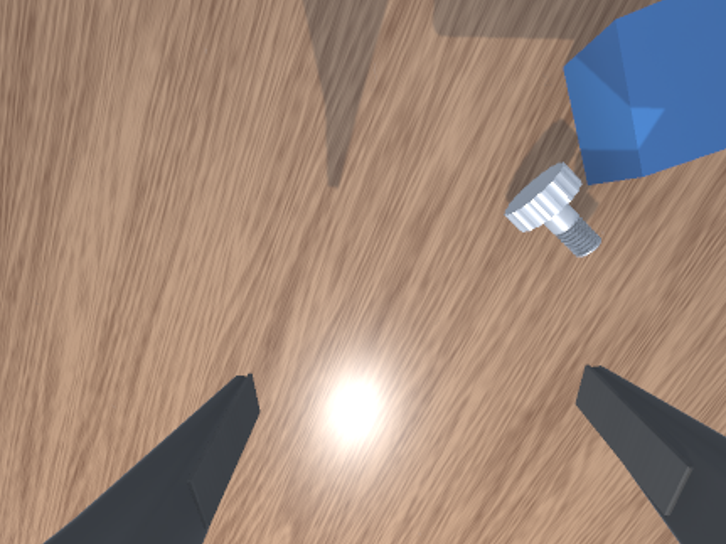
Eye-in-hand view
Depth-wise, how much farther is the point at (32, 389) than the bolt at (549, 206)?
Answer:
About 3.0 inches.
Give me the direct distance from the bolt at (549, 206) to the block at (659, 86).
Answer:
About 1.9 inches.
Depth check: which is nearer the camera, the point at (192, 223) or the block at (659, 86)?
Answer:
The block at (659, 86).
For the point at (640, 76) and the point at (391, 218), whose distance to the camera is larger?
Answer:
The point at (391, 218).
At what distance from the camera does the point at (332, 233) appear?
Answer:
About 6.4 inches.
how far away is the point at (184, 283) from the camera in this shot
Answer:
About 6.9 inches.
